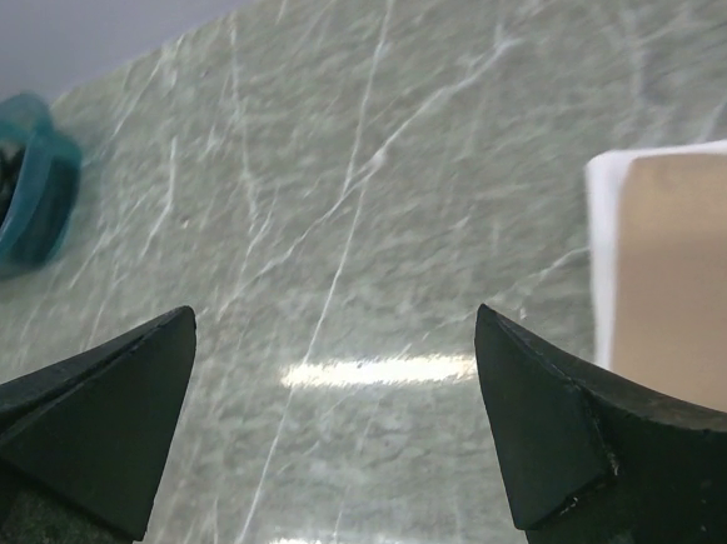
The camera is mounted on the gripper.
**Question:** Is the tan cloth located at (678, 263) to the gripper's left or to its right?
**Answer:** The tan cloth? right.

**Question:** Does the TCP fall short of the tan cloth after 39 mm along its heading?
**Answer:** yes

